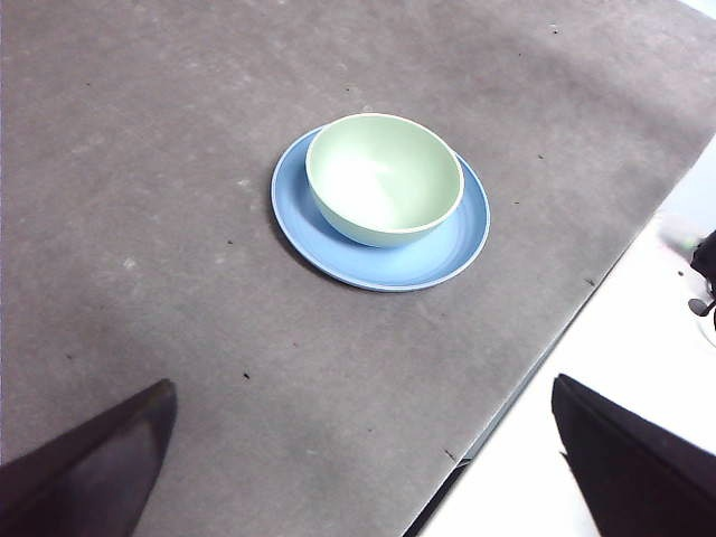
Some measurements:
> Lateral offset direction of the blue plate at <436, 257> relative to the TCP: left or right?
right
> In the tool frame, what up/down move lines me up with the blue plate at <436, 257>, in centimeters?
down 7.8 centimeters
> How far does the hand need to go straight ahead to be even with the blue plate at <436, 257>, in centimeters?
32.2 centimeters
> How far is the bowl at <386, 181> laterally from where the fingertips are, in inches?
right 0.7 inches
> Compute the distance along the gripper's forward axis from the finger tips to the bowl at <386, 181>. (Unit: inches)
15.0 inches
